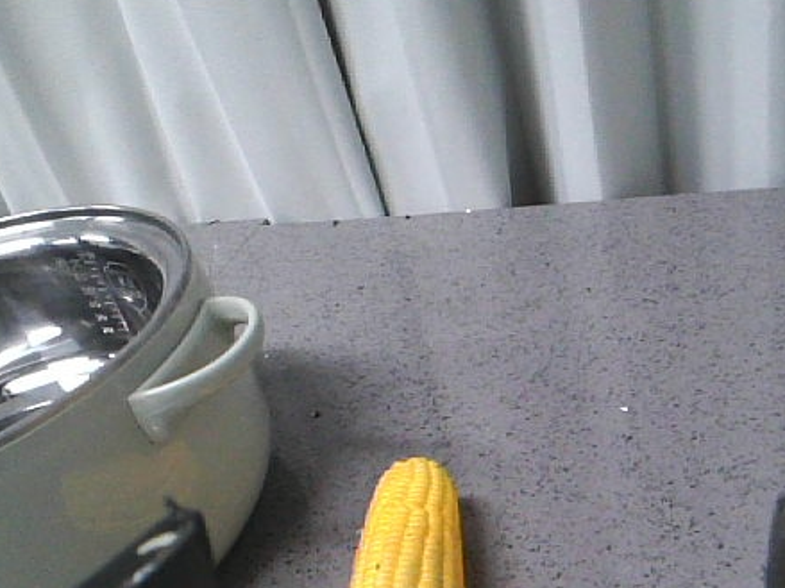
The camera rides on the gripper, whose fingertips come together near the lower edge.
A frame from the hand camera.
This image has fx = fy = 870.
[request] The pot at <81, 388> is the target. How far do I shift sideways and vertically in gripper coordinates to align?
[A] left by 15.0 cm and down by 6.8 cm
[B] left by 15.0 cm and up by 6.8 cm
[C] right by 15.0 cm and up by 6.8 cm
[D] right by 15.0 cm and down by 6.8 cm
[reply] A
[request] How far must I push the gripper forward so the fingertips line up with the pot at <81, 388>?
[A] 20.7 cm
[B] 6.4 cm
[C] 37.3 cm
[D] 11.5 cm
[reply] A
